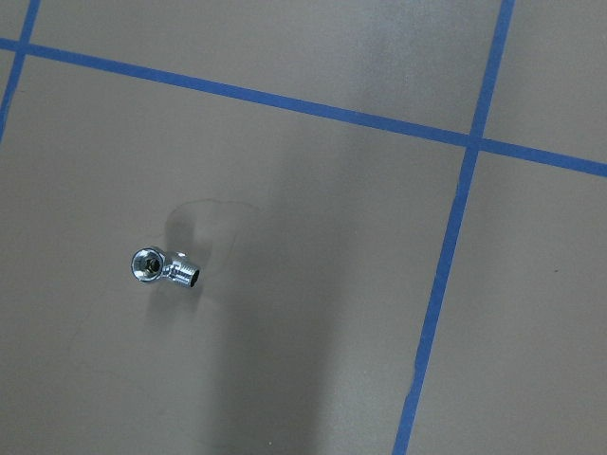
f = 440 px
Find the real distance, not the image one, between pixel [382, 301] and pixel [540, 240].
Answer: 5.1 in.
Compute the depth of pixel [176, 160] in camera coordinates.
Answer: 14.6 in.
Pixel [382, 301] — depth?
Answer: 13.7 in.
